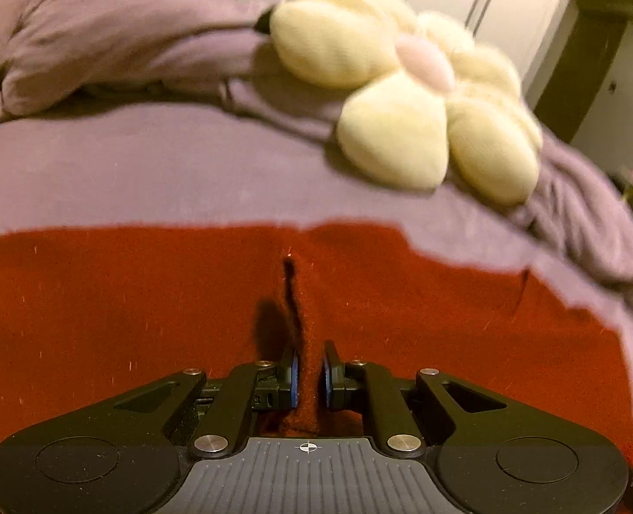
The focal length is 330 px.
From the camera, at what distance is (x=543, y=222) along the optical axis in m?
0.403

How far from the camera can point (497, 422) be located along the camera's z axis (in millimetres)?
62

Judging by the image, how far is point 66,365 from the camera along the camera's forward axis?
0.410ft

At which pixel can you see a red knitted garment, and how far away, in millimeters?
[131, 313], 158 millimeters

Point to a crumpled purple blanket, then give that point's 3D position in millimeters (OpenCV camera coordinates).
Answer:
[65, 59], at (-319, -261, 269)

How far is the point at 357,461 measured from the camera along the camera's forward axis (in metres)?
0.055

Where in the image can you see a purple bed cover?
(131, 177)

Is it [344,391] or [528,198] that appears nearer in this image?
[344,391]

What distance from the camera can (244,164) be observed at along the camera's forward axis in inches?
13.02

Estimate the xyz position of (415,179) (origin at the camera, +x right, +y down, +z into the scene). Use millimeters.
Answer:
(120, -95, 377)

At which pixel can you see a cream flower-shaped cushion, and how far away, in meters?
(415,103), 0.382 meters

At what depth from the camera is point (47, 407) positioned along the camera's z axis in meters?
0.106

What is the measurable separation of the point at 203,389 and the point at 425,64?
1.779 ft

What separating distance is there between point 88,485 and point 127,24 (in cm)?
46.9

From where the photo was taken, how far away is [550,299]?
0.913 ft

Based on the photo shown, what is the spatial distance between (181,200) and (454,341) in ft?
0.804

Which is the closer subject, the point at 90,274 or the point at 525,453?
the point at 525,453

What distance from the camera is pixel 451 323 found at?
0.723 feet

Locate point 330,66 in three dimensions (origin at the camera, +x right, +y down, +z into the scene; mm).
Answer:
(19, -241, 363)

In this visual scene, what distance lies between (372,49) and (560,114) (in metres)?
3.322

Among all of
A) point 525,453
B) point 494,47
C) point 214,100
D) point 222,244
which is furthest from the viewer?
point 494,47
